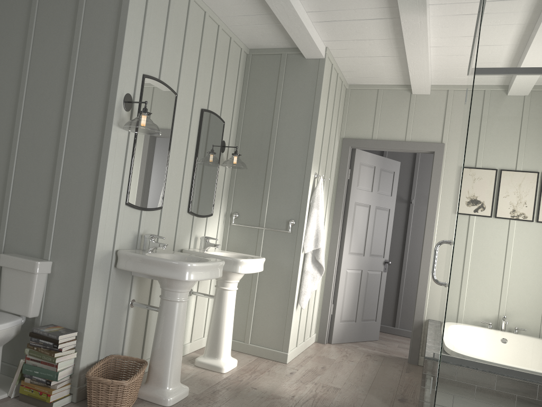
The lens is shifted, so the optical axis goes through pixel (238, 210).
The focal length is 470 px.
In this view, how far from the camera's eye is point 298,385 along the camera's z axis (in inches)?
140

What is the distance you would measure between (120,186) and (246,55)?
215 centimetres

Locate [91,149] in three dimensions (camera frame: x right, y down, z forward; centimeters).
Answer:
(-88, -37, 282)

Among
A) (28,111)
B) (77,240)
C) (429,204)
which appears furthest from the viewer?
(429,204)

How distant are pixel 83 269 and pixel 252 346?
1.95 meters

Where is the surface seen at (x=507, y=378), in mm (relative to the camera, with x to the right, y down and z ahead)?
(1049, 651, 1822)

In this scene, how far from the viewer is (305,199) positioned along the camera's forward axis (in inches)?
161

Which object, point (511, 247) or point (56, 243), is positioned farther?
point (56, 243)

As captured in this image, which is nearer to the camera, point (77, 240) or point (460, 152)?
point (460, 152)

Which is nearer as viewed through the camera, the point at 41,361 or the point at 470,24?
the point at 41,361

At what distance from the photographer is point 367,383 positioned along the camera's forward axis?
3808 mm

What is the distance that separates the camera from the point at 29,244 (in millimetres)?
2961

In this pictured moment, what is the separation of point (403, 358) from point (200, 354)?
7.13 feet

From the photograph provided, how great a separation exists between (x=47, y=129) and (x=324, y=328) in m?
3.39

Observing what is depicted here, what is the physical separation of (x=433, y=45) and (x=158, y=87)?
89.7 inches

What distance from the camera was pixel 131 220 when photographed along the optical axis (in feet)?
9.98

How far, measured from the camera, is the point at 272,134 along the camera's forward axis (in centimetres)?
425

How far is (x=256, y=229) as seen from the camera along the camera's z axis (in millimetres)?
4255

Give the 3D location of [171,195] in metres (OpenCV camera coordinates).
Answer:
(-0.49, -0.11, 3.45)

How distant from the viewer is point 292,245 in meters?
4.11

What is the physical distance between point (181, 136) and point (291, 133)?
115 centimetres

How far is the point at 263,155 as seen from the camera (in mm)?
4275

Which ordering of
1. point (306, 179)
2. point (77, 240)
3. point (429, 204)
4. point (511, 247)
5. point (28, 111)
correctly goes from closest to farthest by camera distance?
point (511, 247), point (77, 240), point (28, 111), point (306, 179), point (429, 204)
